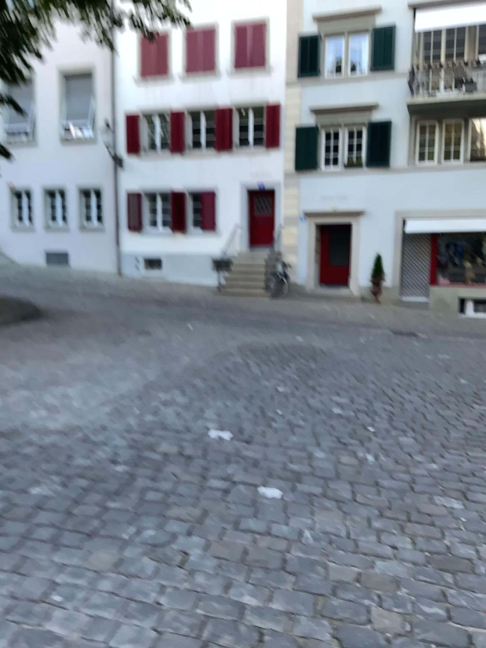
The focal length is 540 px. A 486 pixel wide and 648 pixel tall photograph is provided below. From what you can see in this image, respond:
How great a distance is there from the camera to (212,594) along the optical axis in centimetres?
201

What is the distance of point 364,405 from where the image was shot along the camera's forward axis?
478 cm

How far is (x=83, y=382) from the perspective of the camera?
193 inches

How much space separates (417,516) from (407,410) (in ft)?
6.65

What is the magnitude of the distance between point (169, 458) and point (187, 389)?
5.35 feet

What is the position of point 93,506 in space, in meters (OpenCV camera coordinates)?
(-0.72, 0.91, 2.62)

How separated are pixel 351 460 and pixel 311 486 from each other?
1.71ft

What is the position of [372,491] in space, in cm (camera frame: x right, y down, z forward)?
(72, 96, 300)

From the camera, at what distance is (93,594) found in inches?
77.0

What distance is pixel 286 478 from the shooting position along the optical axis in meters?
3.09

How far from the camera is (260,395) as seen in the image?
4.95 m

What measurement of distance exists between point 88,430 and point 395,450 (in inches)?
81.4

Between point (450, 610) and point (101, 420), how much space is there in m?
2.62

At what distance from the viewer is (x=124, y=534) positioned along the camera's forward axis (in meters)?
2.38

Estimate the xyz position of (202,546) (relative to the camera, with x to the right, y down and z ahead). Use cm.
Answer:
(-17, 98, 232)

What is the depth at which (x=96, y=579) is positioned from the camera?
205cm

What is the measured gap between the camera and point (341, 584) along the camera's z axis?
2129mm
